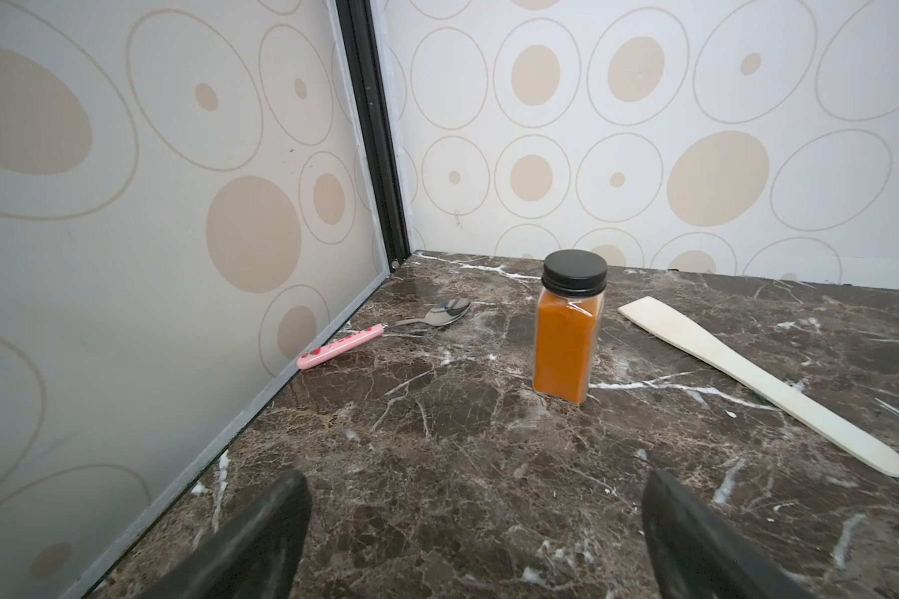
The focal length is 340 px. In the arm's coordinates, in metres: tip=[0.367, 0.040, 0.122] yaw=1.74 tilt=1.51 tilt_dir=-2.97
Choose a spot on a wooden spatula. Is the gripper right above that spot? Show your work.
Wooden spatula: pixel (671, 325)
Where the gripper would land: below the picture
Offset right in the picture: about 0.189 m
Offset up in the picture: about 0.218 m
Picture right, in the arm's axes = (cos(yaw), sin(yaw)) = (cos(1.74), sin(1.74)) = (-0.168, 0.986)
Picture up, in the arm's axes = (-sin(yaw), cos(yaw)) = (-0.986, -0.168)
Move = offset right * picture right + offset up * picture up = 0.189 * (-0.168, 0.986) + 0.218 * (-0.986, -0.168) = (-0.247, 0.150) m
Target = tip + move = (0.367, 0.040) + (-0.247, 0.150) = (0.120, 0.190) m
Distance to move = sqrt((-0.247)^2 + 0.150^2) = 0.289 m
Lined up (within 0.02 m)? 0.289 >= 0.02, so no
